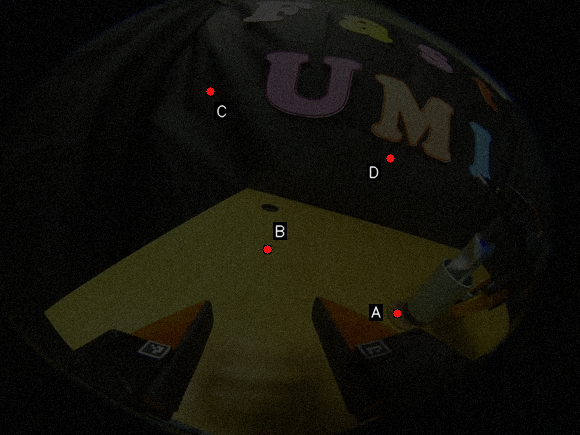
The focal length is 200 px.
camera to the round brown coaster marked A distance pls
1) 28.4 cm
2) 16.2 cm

1

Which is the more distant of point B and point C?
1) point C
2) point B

1

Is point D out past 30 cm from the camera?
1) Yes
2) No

1

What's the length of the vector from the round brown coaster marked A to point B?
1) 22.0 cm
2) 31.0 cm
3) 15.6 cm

2

